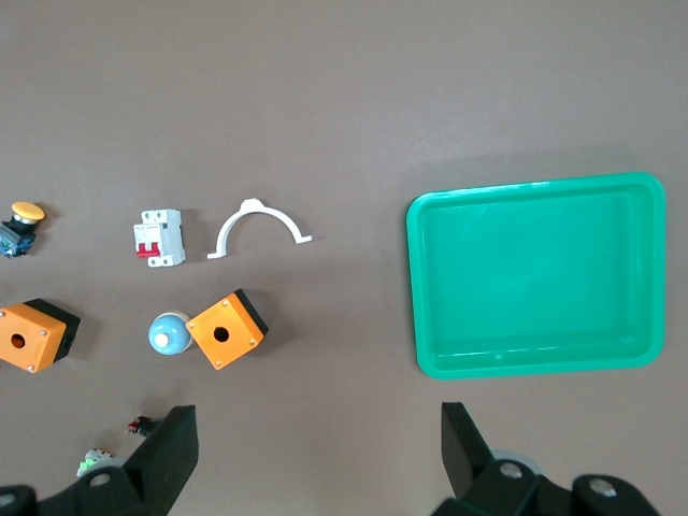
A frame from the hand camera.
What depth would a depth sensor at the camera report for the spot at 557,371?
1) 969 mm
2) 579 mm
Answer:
2) 579 mm
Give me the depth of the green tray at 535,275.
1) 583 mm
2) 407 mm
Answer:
1) 583 mm
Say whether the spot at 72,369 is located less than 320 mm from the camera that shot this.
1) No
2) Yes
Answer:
1) No
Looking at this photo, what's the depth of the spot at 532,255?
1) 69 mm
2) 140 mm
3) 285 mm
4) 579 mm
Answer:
4) 579 mm
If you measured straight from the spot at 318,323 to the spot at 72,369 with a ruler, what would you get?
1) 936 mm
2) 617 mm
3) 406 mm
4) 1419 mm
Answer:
3) 406 mm
